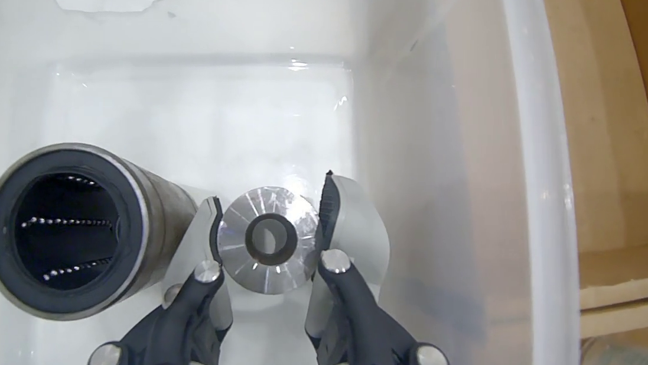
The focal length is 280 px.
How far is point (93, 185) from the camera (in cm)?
10.0
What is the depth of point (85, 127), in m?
0.152
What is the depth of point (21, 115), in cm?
14.4
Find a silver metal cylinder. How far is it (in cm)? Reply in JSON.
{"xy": [80, 229], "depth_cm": 11.0}
